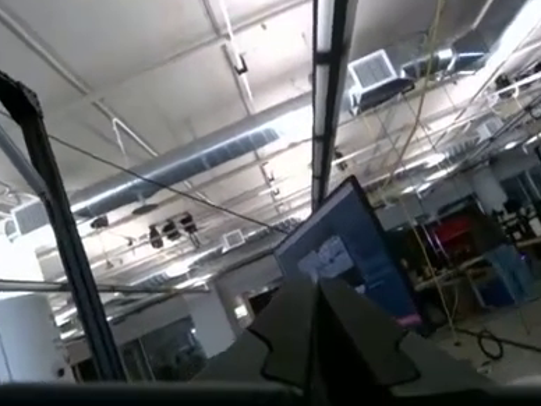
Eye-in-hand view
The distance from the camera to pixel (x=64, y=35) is 254.4 centimetres.
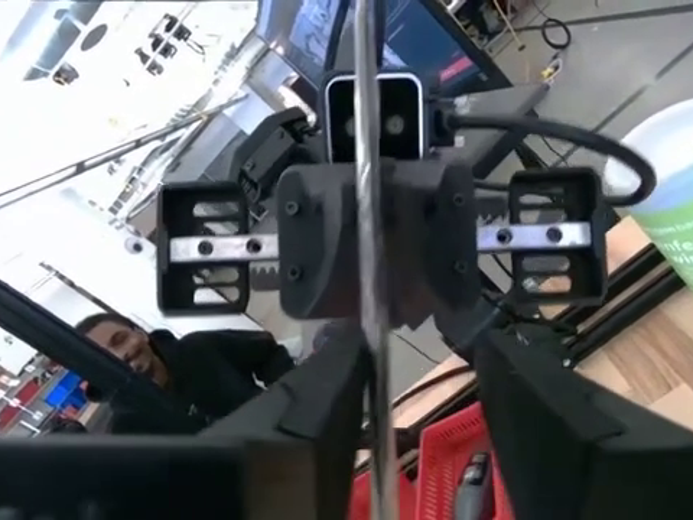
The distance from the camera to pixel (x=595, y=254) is 18.0 centimetres.
